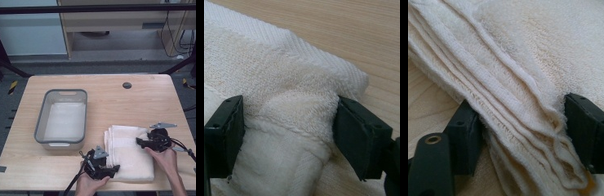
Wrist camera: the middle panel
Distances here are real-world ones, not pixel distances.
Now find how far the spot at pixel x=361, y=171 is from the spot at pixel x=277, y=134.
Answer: 0.038 metres.
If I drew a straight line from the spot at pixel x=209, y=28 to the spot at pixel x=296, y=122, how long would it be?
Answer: 0.078 metres.
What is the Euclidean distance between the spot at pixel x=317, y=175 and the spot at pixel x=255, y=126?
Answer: 0.038 metres.
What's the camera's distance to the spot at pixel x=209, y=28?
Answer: 0.101 metres.
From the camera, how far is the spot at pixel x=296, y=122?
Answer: 0.084 metres.
